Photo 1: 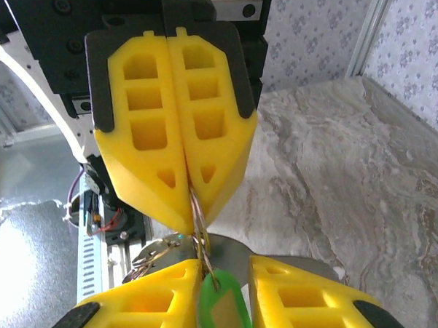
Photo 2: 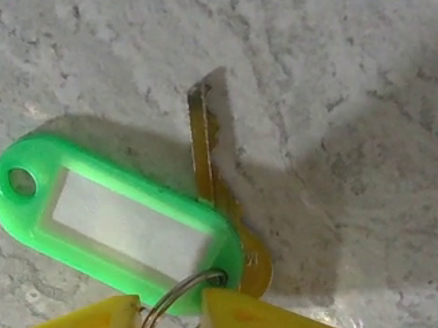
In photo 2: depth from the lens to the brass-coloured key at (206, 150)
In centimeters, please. about 9.0 cm
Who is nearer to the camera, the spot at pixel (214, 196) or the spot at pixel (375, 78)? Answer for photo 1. the spot at pixel (214, 196)
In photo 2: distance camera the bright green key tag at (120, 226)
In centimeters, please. about 9.2 cm
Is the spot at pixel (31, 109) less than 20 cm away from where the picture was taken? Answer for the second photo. yes
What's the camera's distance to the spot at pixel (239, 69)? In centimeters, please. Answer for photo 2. about 8.5 cm
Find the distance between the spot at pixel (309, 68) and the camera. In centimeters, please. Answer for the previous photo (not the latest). about 88.2 cm
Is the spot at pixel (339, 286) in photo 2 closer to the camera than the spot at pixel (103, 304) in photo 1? no
